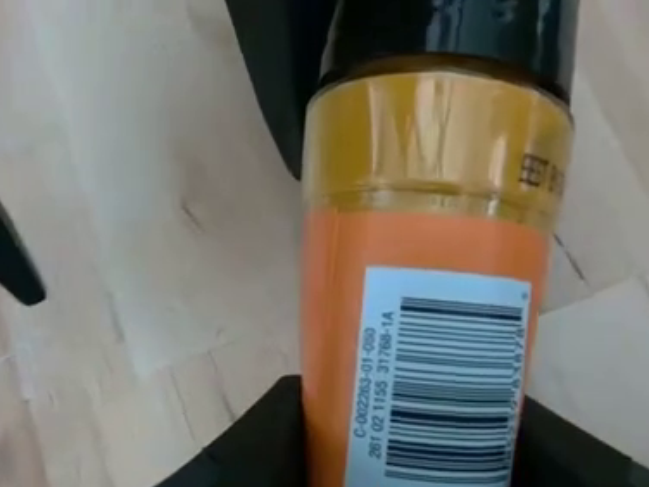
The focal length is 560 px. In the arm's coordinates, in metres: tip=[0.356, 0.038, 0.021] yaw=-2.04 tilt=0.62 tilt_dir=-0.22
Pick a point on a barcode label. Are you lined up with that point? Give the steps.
Barcode label: at (442, 318)
Spot straight below the gripper: (401, 407)
Offset right in the picture: about 0.008 m
Offset up in the picture: about 0.010 m
Picture right, in the arm's axes = (cos(yaw), sin(yaw)) = (cos(-2.04), sin(-2.04)) = (-0.452, -0.892)
Picture up, in the arm's axes = (-sin(yaw), cos(yaw)) = (0.892, -0.452)
Move = offset right * picture right + offset up * picture up = 0.008 * (-0.452, -0.892) + 0.010 * (0.892, -0.452) = (0.005, -0.012) m
New position = tip + move = (0.356, 0.038) + (0.005, -0.012) = (0.361, 0.026) m
Length of the move = sqrt(0.005^2 + (-0.012)^2) = 0.013 m
Lined up (within 0.02 m)? 0.013 < 0.02, so yes
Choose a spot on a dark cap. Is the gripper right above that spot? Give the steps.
Dark cap: at (511, 31)
Spot straight below the gripper: (401, 407)
Offset right in the picture: about 0.020 m
Offset up in the picture: about 0.047 m
Picture right, in the arm's axes = (cos(yaw), sin(yaw)) = (cos(-2.04), sin(-2.04)) = (-0.452, -0.892)
Picture up, in the arm's axes = (-sin(yaw), cos(yaw)) = (0.892, -0.452)
Move = offset right * picture right + offset up * picture up = 0.020 * (-0.452, -0.892) + 0.047 * (0.892, -0.452) = (0.033, -0.039) m
New position = tip + move = (0.356, 0.038) + (0.033, -0.039) = (0.389, -0.001) m
Length of the move = sqrt(0.033^2 + (-0.039)^2) = 0.051 m
Lined up (within 0.02 m)? 0.051 >= 0.02, so no
